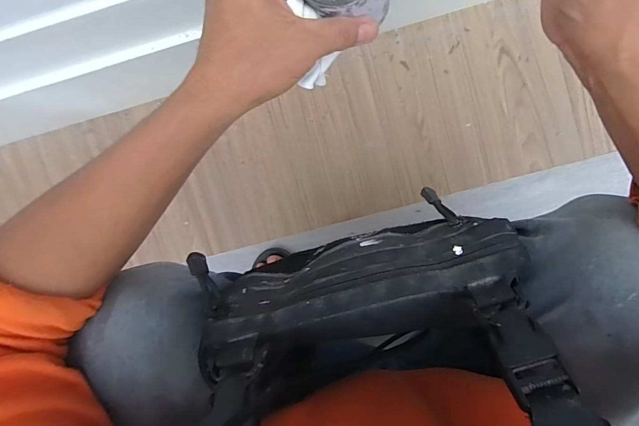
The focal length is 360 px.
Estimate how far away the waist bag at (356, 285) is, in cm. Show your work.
Opposite edges: (205, 326), (525, 257)
Real size ≈ 23.0 cm
Size in the image = sqrt((525 - 205)^2 + (326 - 257)^2) = 327 px
Depth = focal length * real size / size in the image = 360 * 23.0 / 327 = 25.3 cm
